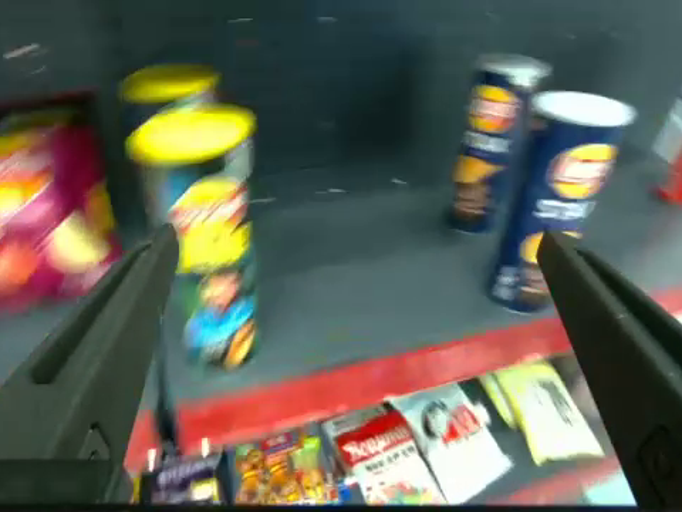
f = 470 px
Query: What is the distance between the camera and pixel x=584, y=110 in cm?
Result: 41.4 centimeters
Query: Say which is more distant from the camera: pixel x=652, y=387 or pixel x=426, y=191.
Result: pixel x=426, y=191
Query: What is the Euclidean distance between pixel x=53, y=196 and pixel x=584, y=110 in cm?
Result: 49.3 centimeters
